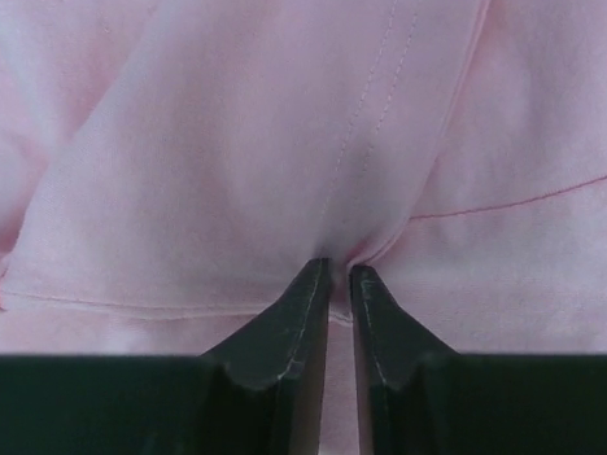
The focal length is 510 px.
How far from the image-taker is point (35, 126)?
0.532 feet

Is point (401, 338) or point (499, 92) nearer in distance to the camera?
point (401, 338)

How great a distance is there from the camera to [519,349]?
0.132 m

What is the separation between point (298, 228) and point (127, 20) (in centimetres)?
7.6

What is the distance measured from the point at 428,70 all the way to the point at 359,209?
0.039 m

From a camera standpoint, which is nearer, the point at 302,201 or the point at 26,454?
the point at 26,454

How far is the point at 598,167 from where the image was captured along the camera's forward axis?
0.381 feet

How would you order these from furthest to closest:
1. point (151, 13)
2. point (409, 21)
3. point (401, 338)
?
1. point (151, 13)
2. point (409, 21)
3. point (401, 338)

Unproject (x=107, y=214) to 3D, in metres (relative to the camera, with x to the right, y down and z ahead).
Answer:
(-0.053, -0.004, 0.143)

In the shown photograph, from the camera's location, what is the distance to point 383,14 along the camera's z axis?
0.123m

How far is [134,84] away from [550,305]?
122mm

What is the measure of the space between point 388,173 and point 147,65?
0.068 m

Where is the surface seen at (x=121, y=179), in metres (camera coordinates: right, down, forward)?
(-0.049, -0.013, 0.140)

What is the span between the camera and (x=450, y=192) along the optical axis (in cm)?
13.0

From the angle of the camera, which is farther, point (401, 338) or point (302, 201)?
point (302, 201)

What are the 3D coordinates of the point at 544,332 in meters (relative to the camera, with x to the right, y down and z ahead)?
(0.063, 0.028, 0.129)

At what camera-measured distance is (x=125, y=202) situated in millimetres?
142

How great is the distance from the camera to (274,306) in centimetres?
10.9

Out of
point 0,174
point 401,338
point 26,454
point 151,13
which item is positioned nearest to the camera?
point 26,454

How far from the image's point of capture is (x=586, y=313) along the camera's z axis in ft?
0.408

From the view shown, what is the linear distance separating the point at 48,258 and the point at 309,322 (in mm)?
87

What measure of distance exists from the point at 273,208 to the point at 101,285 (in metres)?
0.054

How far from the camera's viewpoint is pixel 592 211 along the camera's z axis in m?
0.119
